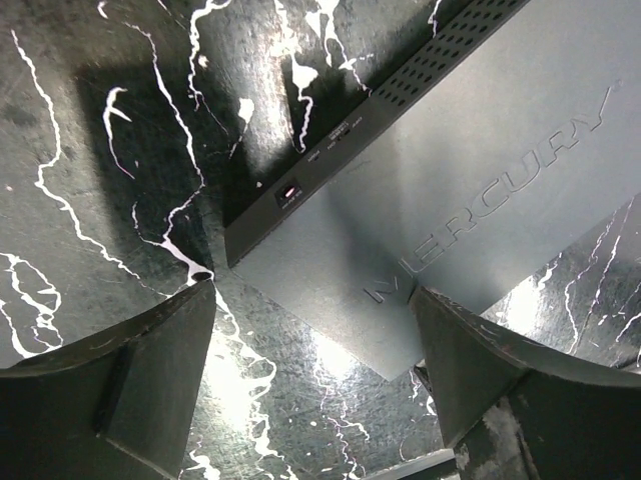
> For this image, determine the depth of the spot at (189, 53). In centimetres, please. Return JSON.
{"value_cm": 11.2}
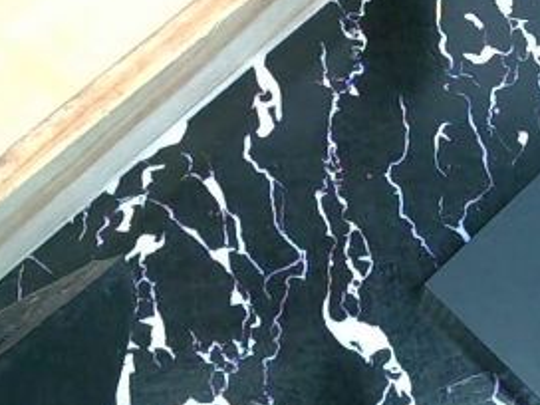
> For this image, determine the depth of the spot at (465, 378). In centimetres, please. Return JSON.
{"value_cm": 31.9}
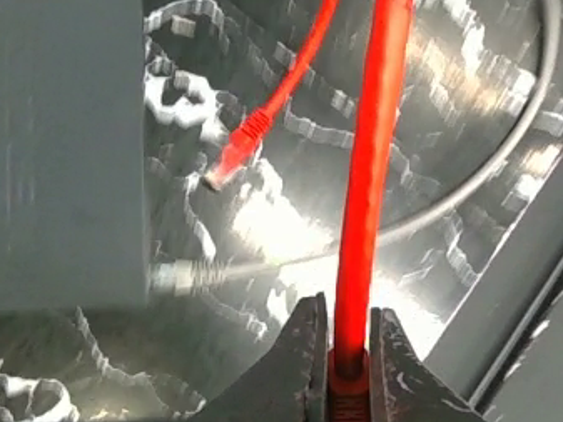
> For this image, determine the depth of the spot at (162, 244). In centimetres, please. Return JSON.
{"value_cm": 31.9}
